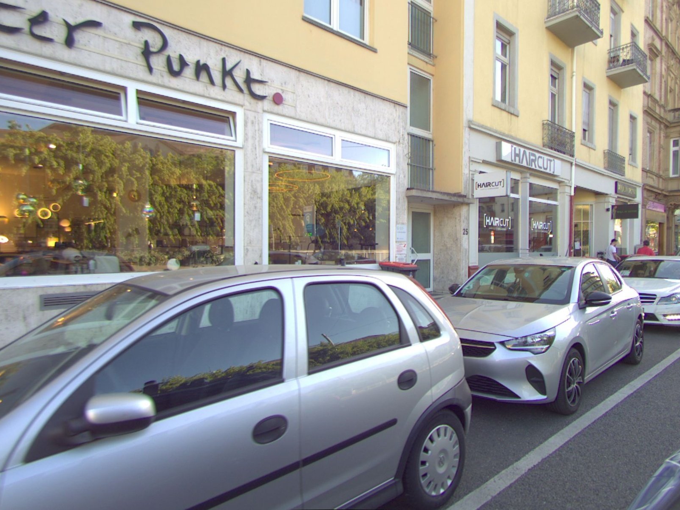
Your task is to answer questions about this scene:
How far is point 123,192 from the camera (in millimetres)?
10492

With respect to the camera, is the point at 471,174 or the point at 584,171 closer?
the point at 471,174

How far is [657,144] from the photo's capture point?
2260 cm

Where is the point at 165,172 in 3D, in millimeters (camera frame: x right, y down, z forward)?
(-6189, -2829, 14969)

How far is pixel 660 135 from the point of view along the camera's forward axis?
2277cm

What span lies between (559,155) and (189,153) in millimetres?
11901

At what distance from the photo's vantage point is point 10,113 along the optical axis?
499 centimetres

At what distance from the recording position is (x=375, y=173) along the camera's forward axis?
9.58m

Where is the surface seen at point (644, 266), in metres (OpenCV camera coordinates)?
(7.04, 0.26, 9.73)

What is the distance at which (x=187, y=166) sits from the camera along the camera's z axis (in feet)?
48.7

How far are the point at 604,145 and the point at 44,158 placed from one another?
1987cm

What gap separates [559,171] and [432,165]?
5676 mm

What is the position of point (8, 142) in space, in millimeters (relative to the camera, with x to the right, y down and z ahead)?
(-6752, -2211, 8576)

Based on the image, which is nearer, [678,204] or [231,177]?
[231,177]

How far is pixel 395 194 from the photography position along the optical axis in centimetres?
905

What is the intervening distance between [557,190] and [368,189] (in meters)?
9.07

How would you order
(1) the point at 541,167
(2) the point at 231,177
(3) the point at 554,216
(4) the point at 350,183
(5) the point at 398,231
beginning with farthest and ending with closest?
1. (3) the point at 554,216
2. (1) the point at 541,167
3. (4) the point at 350,183
4. (5) the point at 398,231
5. (2) the point at 231,177

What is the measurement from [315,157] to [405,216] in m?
3.75

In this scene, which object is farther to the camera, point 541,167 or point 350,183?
point 541,167

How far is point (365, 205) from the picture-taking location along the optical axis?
32.4 feet

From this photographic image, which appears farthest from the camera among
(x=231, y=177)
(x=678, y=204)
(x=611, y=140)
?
(x=678, y=204)

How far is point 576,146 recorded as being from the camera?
15.0 metres

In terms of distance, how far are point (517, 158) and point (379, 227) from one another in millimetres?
5491
